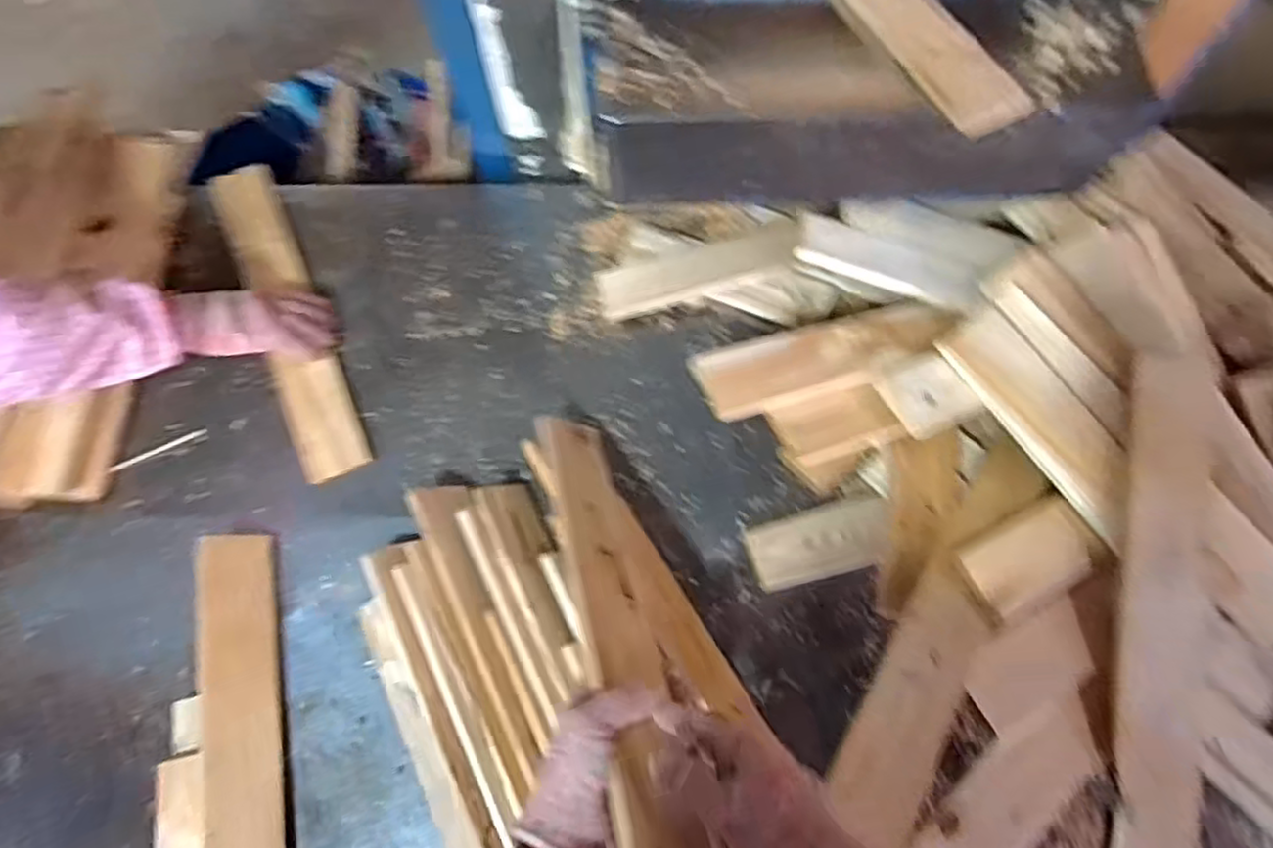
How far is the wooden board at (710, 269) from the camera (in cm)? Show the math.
Endpoints: (597, 298), (799, 243)
Real size ≈ 26.9 cm
Apparent size = √((799 - 597)² + (298 - 243)²) = 209 px
Focal length ≈ 690 px
Depth = focal length × real size / apparent size = 690 × 26.9 / 209 = 88.8 cm
